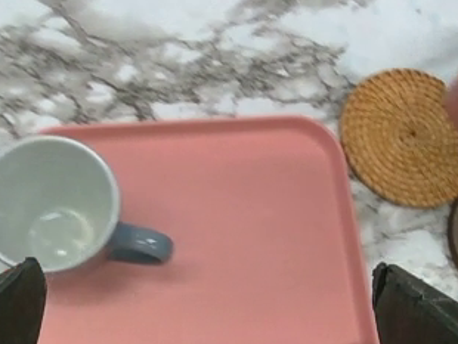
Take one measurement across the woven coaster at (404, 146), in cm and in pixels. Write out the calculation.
Actual size ≈ 10.7 cm
Edges: (372, 75), (437, 206)
Size in the image = √((437 - 372)² + (206 - 75)²) = 146 px
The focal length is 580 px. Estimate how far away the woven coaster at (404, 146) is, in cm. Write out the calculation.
Distance from the camera = focal length · actual size / size in the image = 580 · 10.7 / 146 = 42.5 cm
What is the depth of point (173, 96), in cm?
40.3
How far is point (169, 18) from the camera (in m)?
0.420
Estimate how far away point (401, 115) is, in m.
0.422
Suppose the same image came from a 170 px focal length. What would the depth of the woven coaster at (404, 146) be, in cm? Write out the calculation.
Distance from the camera = focal length · actual size / size in the image = 170 · 10.7 / 146 = 12.5 cm
